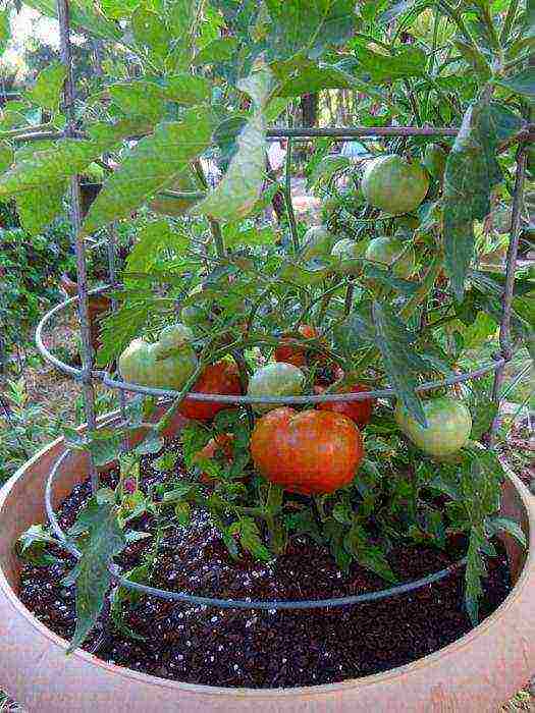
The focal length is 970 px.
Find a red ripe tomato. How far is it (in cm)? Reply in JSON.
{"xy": [307, 449], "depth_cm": 81.0}
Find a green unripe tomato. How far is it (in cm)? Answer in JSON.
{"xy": [438, 427], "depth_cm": 82.9}
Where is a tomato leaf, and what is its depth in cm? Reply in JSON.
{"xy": [468, 189], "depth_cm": 64.9}
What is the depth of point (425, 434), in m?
0.833
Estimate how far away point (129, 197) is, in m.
0.578
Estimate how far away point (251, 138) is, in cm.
54.2
